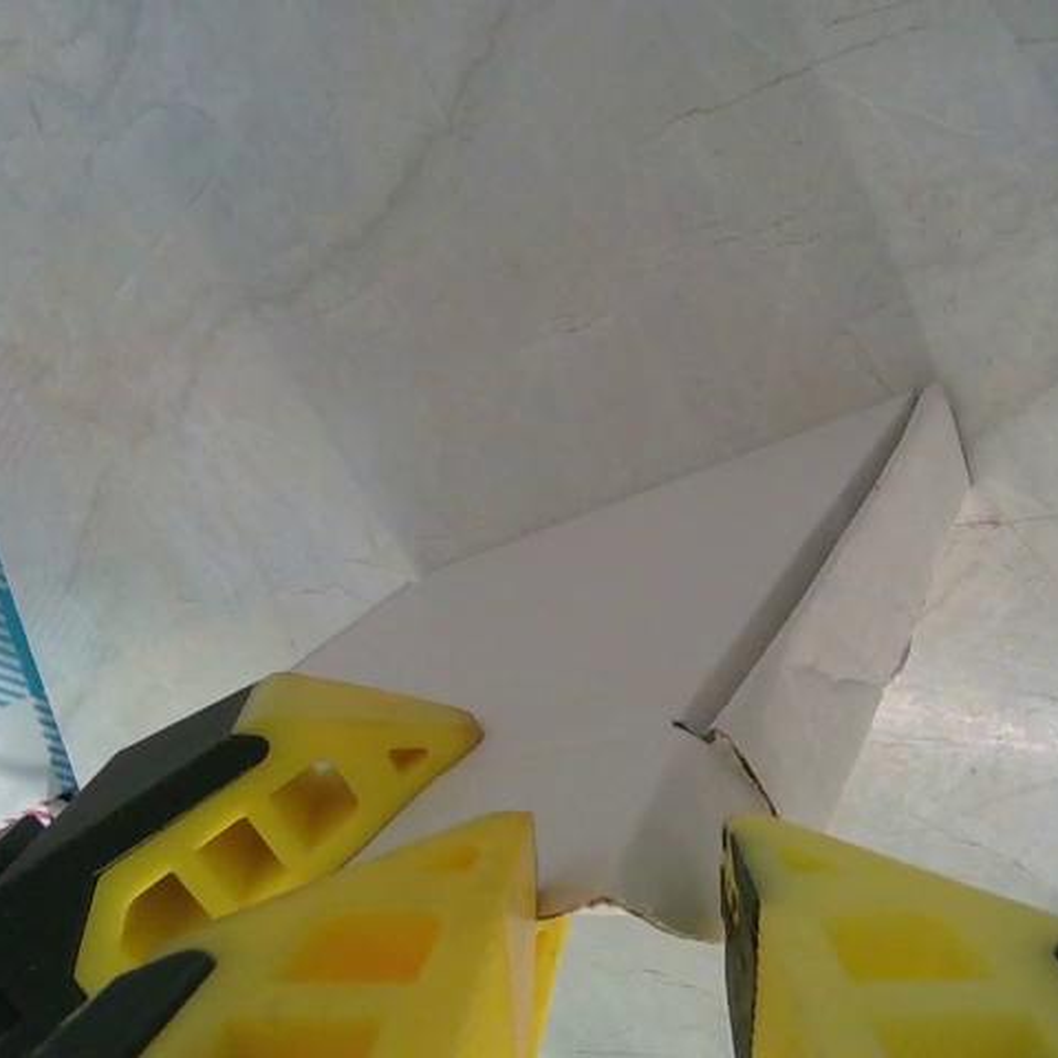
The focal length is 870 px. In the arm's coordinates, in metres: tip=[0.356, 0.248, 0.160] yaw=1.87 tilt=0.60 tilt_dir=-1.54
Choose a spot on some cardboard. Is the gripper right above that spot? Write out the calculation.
Cardboard: at (598, 640)
Where the gripper would land: (676, 810)
Gap right in the image ≈ -0.044 m
Gap up in the image ≈ -0.007 m (measured in the arm's xy plane; from this camera angle, the point appears above the landing spot)
Image right, in the arm's axes = (cos(yaw), sin(yaw)) = (cos(1.87), sin(1.87)) = (-0.295, 0.956)
Image up, in the arm's axes = (-sin(yaw), cos(yaw)) = (-0.956, -0.295)
Move = gap right × image right + gap up × image up = -0.044 × (-0.295, 0.956) + (-0.007) × (-0.956, -0.295) = (0.020, -0.040) m
Target = tip + move = (0.356, 0.248) + (0.020, -0.040) = (0.376, 0.208) m
Distance to move = √(0.020² + (-0.040)²) = 0.045 m
Lined up (within 0.02 m)? 0.045 ≥ 0.02, so no
